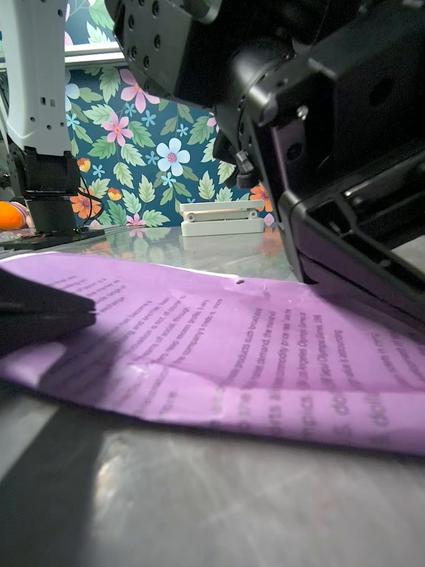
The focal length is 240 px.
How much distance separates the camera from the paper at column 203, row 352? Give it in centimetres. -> Roughly 8.0 centimetres
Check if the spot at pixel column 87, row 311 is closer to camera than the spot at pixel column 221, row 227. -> Yes
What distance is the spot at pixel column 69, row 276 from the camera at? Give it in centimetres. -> Roughly 14.3 centimetres
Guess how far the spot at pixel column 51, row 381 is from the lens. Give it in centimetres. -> Roughly 6.7 centimetres
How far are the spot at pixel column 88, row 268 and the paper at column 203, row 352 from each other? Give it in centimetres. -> Roughly 11.1 centimetres
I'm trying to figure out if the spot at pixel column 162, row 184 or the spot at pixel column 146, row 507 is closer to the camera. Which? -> The spot at pixel column 146, row 507
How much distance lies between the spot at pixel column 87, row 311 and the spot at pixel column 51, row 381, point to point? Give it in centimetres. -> Roughly 2.6 centimetres
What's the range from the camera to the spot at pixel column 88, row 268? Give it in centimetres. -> Roughly 15.7 centimetres
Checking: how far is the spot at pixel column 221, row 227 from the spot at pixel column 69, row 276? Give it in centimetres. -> Roughly 28.8 centimetres
